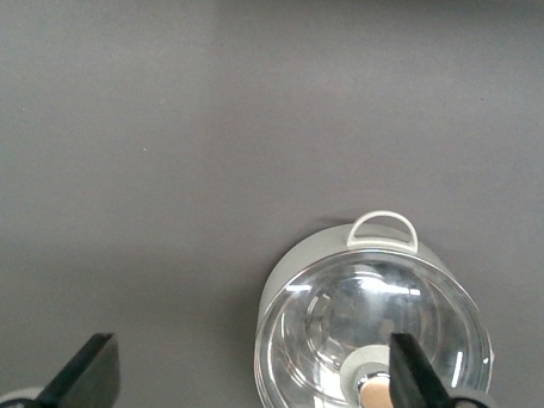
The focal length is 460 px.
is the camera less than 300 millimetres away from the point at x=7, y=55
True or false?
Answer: false
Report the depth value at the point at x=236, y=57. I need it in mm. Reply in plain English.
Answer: I'd estimate 560 millimetres.
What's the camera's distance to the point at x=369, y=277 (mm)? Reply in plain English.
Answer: It's 555 millimetres away.
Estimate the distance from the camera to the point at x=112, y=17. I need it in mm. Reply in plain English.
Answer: Somewhere near 559 millimetres.
